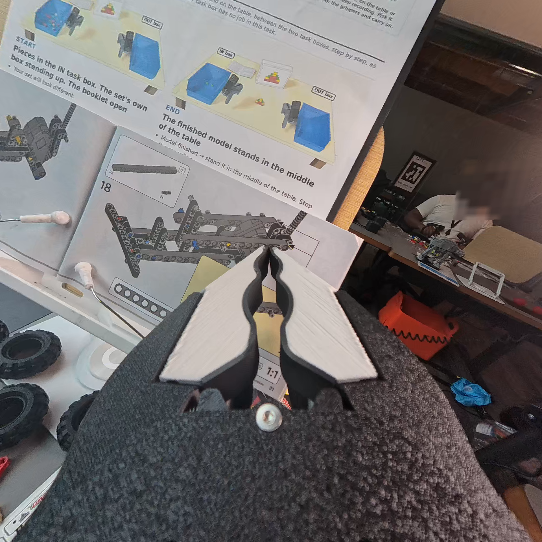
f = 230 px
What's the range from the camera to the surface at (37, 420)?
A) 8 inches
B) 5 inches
A)
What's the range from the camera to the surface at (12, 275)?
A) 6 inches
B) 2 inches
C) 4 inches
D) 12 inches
A)
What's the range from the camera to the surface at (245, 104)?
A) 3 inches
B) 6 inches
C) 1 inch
B)
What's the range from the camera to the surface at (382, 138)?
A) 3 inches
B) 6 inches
B)
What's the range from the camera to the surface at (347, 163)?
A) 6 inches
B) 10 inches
A)
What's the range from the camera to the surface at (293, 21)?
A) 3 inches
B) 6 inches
B)
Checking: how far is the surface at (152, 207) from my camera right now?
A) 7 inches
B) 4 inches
A)
